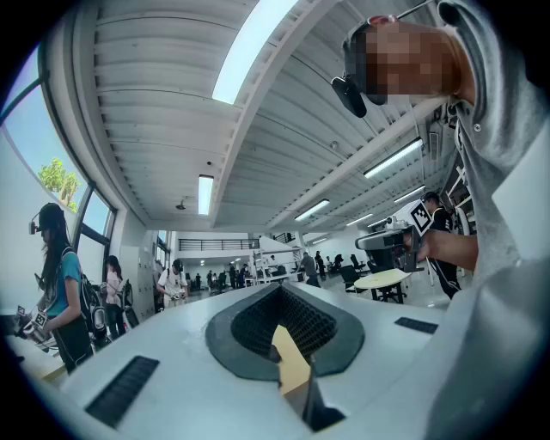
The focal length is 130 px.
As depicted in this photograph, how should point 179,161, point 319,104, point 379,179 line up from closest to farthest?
point 319,104 < point 179,161 < point 379,179

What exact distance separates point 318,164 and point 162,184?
2778 mm

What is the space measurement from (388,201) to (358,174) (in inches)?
113.80

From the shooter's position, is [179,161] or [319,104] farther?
[179,161]

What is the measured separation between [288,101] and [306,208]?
2.83 metres

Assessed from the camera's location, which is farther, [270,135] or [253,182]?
[253,182]

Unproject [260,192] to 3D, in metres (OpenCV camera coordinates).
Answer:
(-0.357, -0.604, 2.707)

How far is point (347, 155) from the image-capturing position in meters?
1.94

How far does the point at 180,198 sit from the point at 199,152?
1.34 meters

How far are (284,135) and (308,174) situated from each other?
98.6cm

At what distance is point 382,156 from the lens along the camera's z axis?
197.1cm

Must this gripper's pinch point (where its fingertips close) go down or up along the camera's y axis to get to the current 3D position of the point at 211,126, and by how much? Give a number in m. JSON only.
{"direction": "up", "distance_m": 1.154}

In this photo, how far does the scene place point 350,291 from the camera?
2629mm

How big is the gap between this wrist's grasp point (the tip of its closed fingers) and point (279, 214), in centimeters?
377.2

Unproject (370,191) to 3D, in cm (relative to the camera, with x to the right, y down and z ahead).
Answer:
(266.3, -86.2, 320.4)

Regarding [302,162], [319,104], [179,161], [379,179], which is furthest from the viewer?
[379,179]

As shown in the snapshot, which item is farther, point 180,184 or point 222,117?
point 180,184

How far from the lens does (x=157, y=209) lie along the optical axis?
239.7cm

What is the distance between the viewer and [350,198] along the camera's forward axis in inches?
140.20

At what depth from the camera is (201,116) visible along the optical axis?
106.8 cm

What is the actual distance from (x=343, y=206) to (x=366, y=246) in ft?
14.22

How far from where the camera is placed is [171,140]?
119.4 centimetres

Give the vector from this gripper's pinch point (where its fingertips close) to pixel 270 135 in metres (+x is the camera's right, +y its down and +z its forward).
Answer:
(-0.103, -1.167, 1.388)

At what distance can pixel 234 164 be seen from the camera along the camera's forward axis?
6.105 ft

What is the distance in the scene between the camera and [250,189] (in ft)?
8.31

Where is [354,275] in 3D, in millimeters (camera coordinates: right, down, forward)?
(1855, 1310, 2739)

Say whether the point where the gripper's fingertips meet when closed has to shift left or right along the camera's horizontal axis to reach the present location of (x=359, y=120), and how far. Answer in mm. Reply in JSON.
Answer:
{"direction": "right", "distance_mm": 1102}
